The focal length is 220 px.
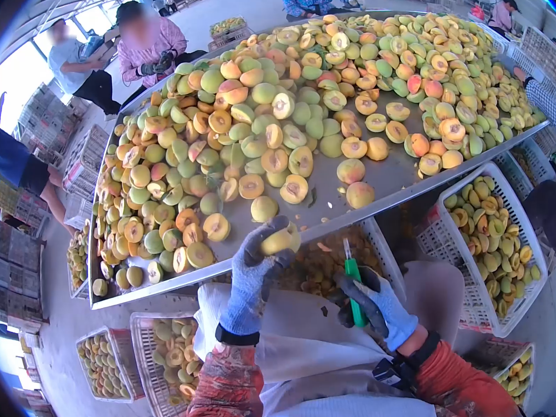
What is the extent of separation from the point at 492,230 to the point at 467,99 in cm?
41.5

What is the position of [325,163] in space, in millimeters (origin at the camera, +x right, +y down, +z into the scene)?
(114, -108, 505)

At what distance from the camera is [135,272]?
52.1 centimetres

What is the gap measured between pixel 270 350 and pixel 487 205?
77.1 cm

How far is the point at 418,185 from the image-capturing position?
38.8 centimetres

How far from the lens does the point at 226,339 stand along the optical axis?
0.263 metres

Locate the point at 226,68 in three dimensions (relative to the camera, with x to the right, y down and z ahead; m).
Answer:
(-0.137, -0.359, 0.462)

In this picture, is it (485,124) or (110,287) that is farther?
(110,287)

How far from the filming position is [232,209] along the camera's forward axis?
541 mm

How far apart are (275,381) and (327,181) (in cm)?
45.4

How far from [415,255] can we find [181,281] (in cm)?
82.8

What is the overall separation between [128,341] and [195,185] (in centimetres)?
79.4

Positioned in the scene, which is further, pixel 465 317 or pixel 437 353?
pixel 465 317

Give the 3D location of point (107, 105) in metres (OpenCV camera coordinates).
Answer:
(-2.023, -1.213, 1.740)

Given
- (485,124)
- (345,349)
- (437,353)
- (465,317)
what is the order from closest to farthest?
(437,353)
(345,349)
(485,124)
(465,317)

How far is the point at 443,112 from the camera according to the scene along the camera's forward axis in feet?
1.295

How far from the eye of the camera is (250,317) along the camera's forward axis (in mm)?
274

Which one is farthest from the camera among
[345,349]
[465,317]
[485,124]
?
[465,317]

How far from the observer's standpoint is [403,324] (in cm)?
22.9

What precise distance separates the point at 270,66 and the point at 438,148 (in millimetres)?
497

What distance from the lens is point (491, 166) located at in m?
0.504

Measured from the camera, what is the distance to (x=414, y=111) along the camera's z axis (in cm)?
53.3

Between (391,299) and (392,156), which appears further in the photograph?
(392,156)
